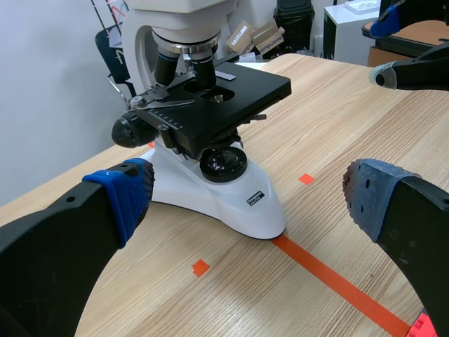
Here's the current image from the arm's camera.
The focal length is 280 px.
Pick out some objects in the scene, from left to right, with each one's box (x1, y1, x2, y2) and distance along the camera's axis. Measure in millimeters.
black chair: [95, 30, 136, 109], 1226 mm
white microscope: [112, 0, 291, 239], 292 mm
red plastic block: [192, 259, 210, 277], 355 mm
cardboard box: [227, 20, 255, 55], 2131 mm
cardboard box: [250, 18, 285, 55], 2124 mm
black trash bin: [274, 0, 315, 53], 2055 mm
red plastic block: [298, 173, 314, 185], 440 mm

